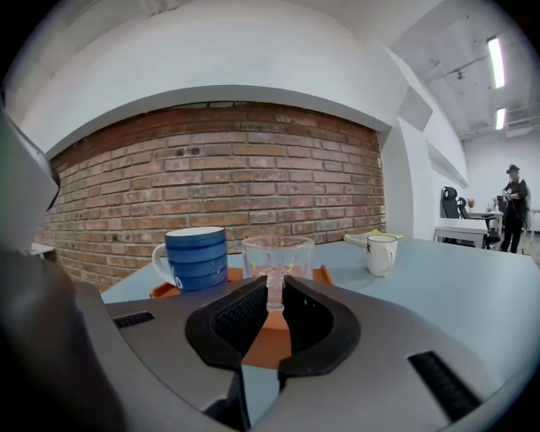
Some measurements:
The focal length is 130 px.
Prompt: Distance of the spot at pixel (x=259, y=233) from the lens?
(1) 26 centimetres (2) 240 centimetres (3) 115 centimetres (4) 55 centimetres
Response: (4) 55 centimetres

Prompt: please estimate depth for the spot at pixel (x=187, y=216)
(1) 50 centimetres (2) 17 centimetres (3) 29 centimetres
Response: (1) 50 centimetres

Prompt: Of the two, the spot at pixel (x=248, y=286) and the spot at pixel (x=367, y=271), which one is farther back?
(1) the spot at pixel (x=367, y=271) (2) the spot at pixel (x=248, y=286)
Response: (1) the spot at pixel (x=367, y=271)

